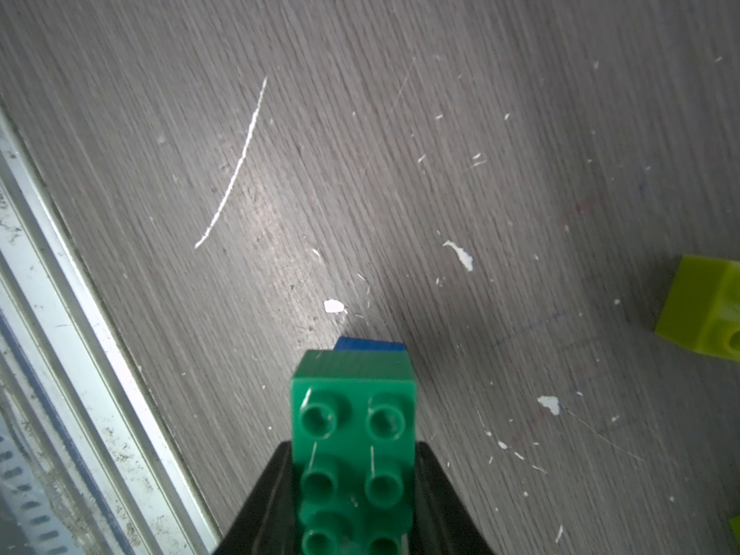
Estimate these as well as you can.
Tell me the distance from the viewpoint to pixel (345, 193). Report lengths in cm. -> roughly 13.6 cm
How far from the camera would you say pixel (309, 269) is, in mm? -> roughly 144 mm
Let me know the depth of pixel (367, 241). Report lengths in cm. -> roughly 13.9 cm
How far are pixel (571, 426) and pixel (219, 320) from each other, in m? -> roughly 0.171 m
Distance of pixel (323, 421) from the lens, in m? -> roughly 0.078 m
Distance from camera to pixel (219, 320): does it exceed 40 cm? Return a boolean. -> false
